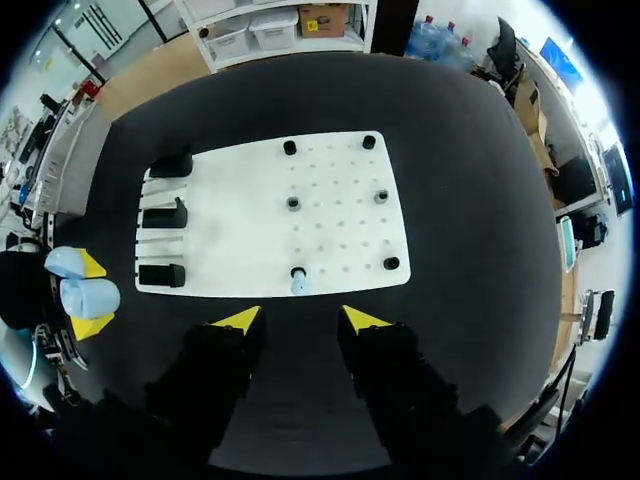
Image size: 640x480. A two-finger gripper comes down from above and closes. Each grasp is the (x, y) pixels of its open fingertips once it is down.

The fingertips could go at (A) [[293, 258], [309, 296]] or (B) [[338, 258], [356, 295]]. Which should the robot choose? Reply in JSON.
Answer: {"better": "A", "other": "misses"}

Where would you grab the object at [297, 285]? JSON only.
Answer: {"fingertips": [[280, 283], [319, 273]]}

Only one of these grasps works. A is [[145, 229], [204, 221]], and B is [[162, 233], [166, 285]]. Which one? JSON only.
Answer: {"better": "A", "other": "misses"}

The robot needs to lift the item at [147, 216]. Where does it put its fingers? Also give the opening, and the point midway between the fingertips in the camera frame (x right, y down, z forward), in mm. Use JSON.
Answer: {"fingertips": [[170, 239], [173, 200]], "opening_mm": 42, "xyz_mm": [-142, -14, 189]}

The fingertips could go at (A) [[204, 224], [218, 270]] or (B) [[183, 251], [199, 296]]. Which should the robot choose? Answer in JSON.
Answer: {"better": "B", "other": "misses"}

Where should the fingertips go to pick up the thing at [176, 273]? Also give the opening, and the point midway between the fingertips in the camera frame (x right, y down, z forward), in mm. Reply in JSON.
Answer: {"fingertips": [[182, 245], [191, 308]], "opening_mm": 62, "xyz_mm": [-117, 42, 176]}

